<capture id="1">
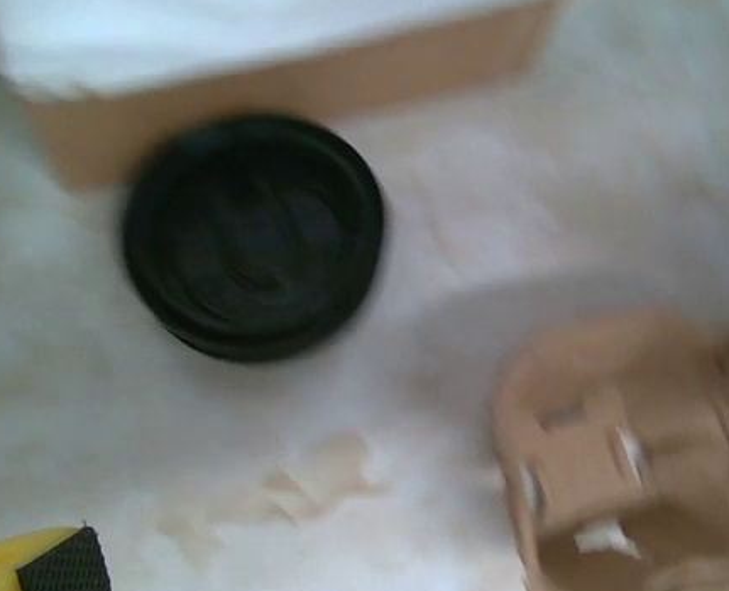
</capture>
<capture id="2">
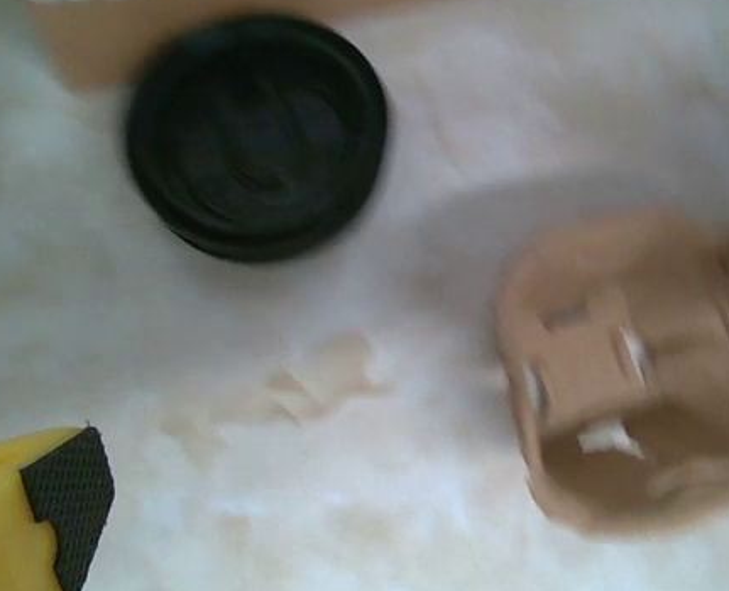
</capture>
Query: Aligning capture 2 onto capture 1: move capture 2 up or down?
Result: down
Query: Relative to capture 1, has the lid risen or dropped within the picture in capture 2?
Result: risen
